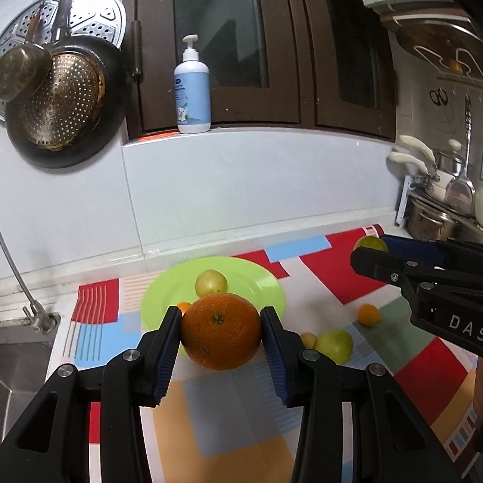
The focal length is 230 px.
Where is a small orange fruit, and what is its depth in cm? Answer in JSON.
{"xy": [220, 332], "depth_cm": 9.4}
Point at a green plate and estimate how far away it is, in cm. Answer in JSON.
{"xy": [249, 280], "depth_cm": 38.4}
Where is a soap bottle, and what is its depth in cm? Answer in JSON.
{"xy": [190, 74], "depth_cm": 28.4}
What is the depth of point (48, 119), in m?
0.216
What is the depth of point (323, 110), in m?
0.423
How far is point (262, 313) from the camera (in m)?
0.110
